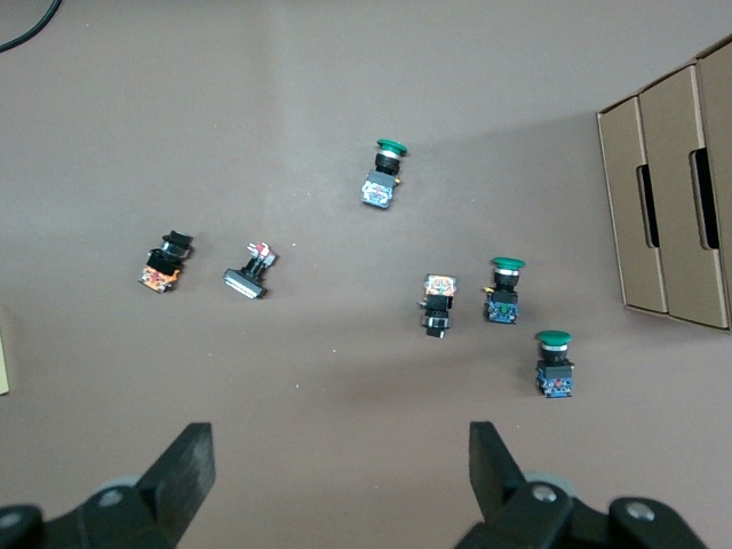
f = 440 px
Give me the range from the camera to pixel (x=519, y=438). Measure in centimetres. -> Roughly 57.1cm
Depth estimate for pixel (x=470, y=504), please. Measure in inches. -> Roughly 22.8in
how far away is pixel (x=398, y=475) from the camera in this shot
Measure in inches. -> Roughly 22.8in
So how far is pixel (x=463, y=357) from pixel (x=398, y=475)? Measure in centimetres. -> Roughly 17.9cm
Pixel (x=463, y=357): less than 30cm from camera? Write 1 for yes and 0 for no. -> 0
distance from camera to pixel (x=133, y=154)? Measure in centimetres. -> Roughly 55.9cm
